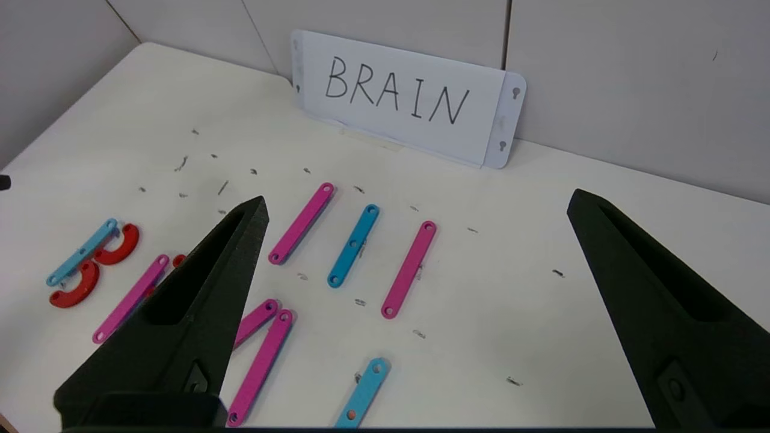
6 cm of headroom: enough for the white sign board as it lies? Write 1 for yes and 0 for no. 0
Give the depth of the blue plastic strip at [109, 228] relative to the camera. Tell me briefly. Looks like 55.9 cm.
